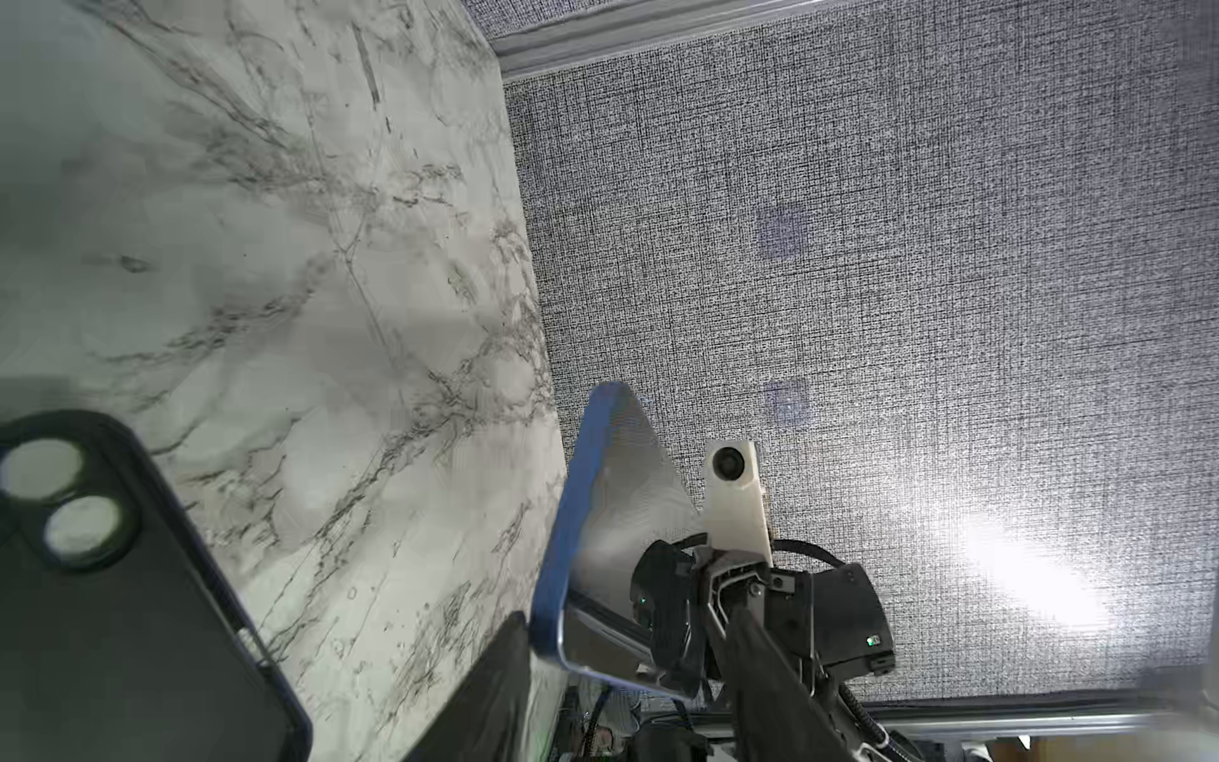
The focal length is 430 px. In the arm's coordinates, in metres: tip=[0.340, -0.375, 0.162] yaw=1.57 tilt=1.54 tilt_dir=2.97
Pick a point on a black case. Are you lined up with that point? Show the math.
Black case: pixel (137, 668)
Going straight down, the gripper lands at: (22, 701)
Offset right in the image ≈ 0.019 m
Offset up in the image ≈ 0.014 m
Image right, in the arm's axes = (cos(yaw), sin(yaw)) = (cos(1.57), sin(1.57)) = (0.001, 1.000)
Image up, in the arm's axes = (-sin(yaw), cos(yaw)) = (-1.000, 0.001)
Move = offset right × image right + offset up × image up = 0.019 × (0.001, 1.000) + 0.014 × (-1.000, 0.001) = (-0.014, 0.019) m
Goal = tip + move = (0.340, -0.375) + (-0.014, 0.019) = (0.326, -0.356) m
Length of the move = √((-0.014)² + 0.019²) = 0.024 m
Lined up (within 0.02 m)? 0.024 ≥ 0.02, so no
